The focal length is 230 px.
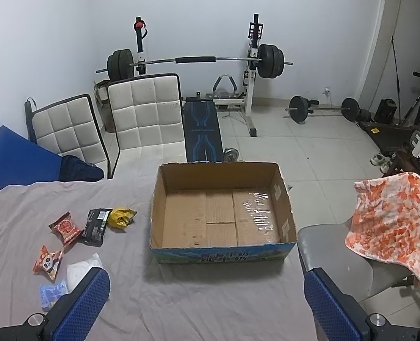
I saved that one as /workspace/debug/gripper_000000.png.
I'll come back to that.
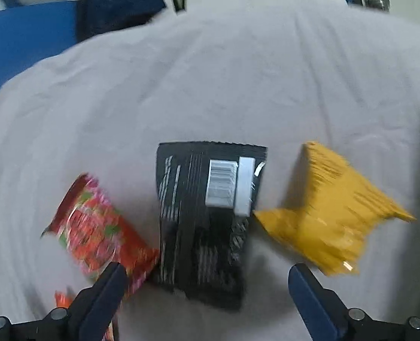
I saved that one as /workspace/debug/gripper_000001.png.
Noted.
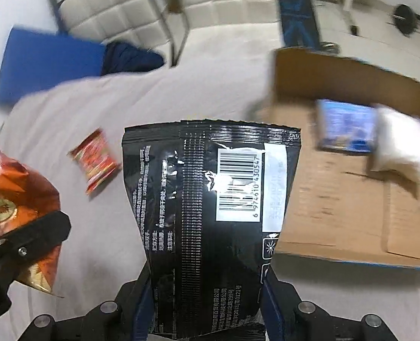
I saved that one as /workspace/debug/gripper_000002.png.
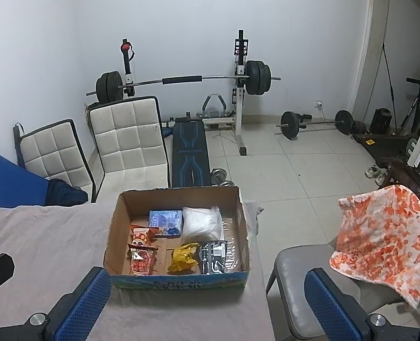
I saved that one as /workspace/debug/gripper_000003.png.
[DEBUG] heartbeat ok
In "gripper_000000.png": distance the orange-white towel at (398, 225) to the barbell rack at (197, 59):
185.8cm.
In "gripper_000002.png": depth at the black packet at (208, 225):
9.1cm.
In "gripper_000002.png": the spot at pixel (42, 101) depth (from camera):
51.5cm.
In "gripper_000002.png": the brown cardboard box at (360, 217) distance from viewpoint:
29.6cm.
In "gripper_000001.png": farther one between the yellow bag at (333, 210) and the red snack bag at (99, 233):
The red snack bag.
